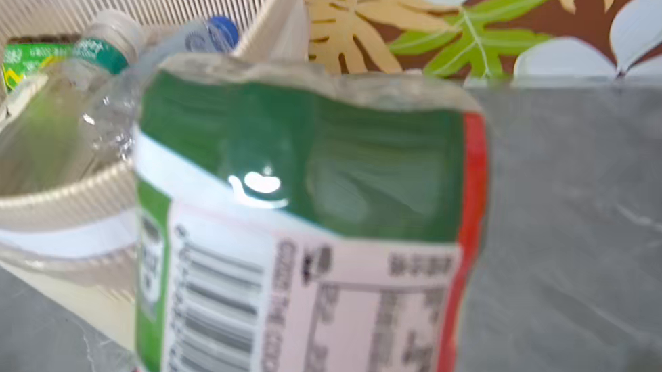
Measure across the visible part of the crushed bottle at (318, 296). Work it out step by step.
True size ≈ 4.2 cm
Endpoints: (140, 296), (462, 297)
Size in pixels = √((462 − 140)² + (297 − 296)²) = 322 px
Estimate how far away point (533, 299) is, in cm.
39.2
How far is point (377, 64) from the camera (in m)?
0.609
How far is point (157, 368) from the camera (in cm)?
6.2
